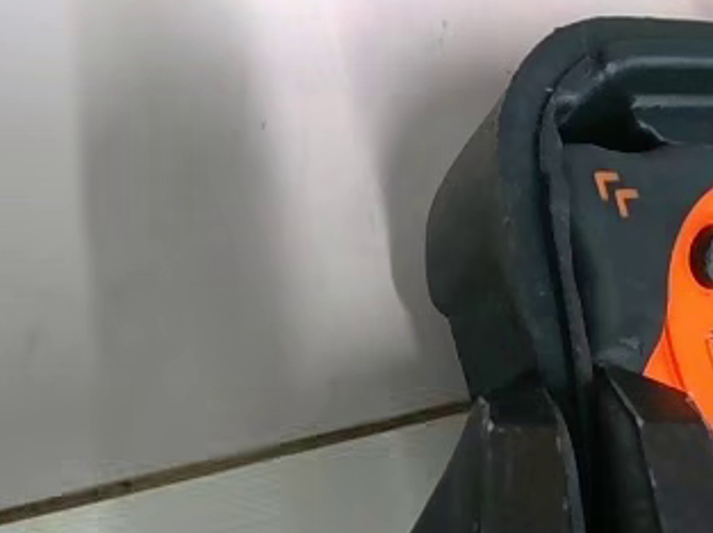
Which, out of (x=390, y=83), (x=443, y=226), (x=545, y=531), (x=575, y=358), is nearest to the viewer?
(x=545, y=531)

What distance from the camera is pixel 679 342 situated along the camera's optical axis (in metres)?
0.100

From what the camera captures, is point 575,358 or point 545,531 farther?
point 575,358

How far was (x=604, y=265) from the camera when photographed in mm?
99

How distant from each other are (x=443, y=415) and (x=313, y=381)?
0.019 meters

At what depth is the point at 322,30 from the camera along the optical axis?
14.6 centimetres

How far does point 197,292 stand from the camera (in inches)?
4.85

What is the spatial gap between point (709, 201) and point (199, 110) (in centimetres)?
7.2

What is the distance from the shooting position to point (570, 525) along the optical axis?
0.066 m

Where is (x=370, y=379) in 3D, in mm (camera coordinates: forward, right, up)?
(124, 2, -16)

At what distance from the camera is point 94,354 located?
0.382 ft

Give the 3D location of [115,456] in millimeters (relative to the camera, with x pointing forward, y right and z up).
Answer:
(112, -29, -23)

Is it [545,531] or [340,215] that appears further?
[340,215]

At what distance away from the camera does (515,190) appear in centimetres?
10.1

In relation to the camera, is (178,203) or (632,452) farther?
(178,203)

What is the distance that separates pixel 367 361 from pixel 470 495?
0.054 m

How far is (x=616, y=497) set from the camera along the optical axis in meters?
0.070

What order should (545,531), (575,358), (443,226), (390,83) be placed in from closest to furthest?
(545,531) → (575,358) → (443,226) → (390,83)

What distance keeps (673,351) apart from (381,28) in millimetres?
76

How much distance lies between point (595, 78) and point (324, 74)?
0.046m

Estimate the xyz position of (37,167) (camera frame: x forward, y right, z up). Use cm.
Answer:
(12.4, -4.0, 1.2)

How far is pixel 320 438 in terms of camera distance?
0.120 metres

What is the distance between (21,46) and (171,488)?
0.063 metres
